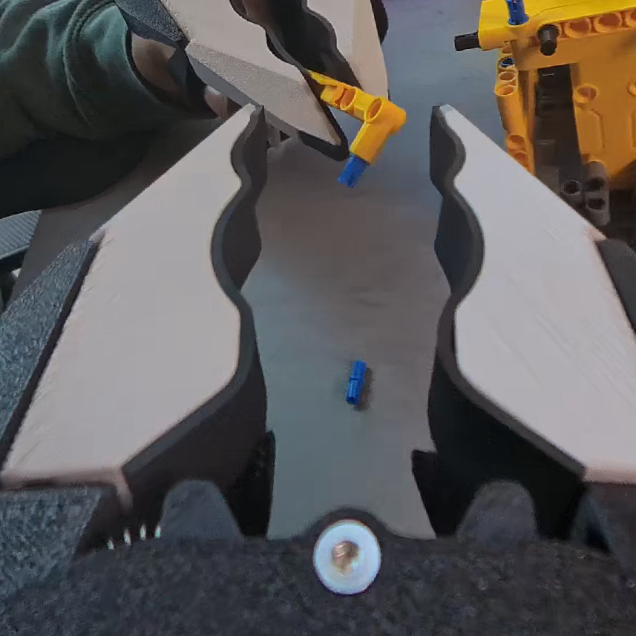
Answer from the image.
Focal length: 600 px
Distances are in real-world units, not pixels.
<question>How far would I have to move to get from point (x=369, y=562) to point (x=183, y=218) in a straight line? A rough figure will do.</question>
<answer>6 cm.</answer>
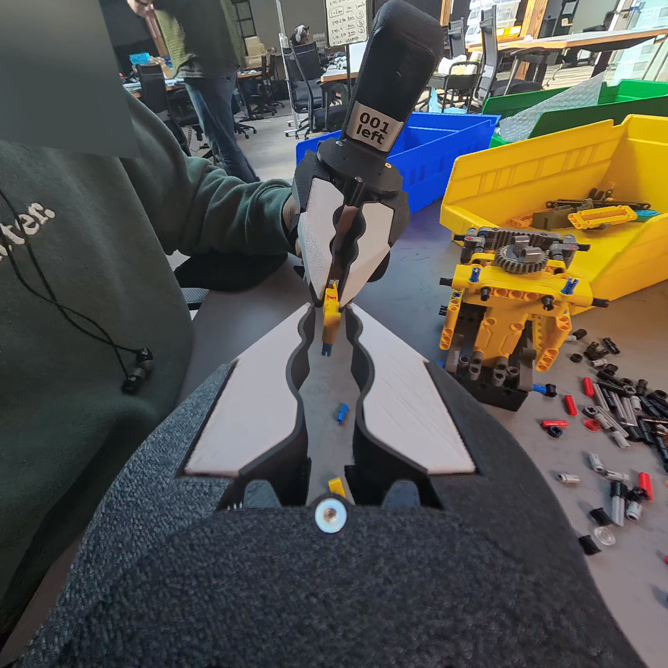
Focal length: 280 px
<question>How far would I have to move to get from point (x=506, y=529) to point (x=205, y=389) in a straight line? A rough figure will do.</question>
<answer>8 cm.</answer>
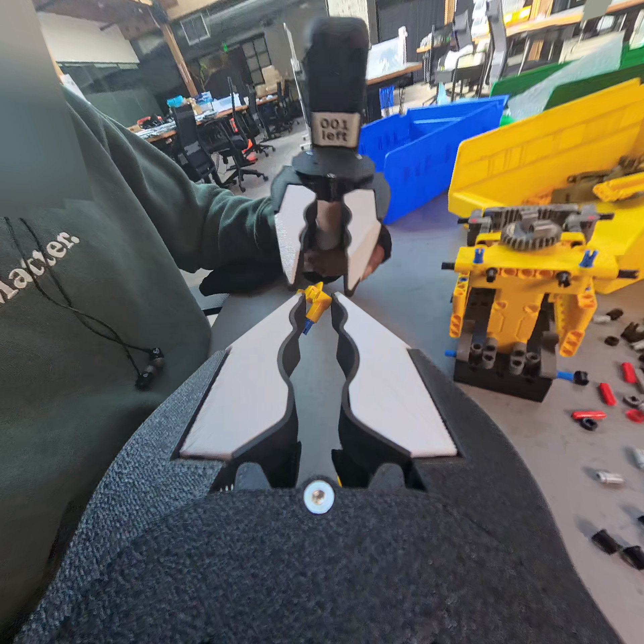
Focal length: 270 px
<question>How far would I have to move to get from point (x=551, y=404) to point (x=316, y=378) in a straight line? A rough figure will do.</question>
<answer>17 cm.</answer>
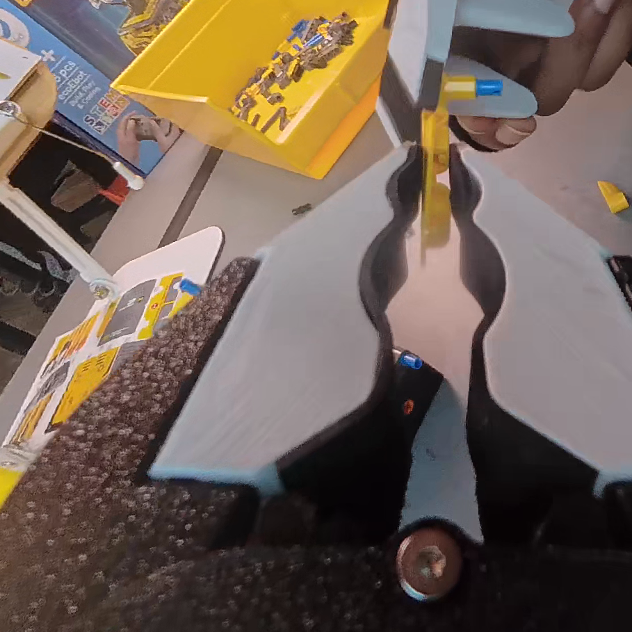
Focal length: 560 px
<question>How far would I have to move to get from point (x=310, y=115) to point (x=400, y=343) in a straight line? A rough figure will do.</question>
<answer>18 cm.</answer>
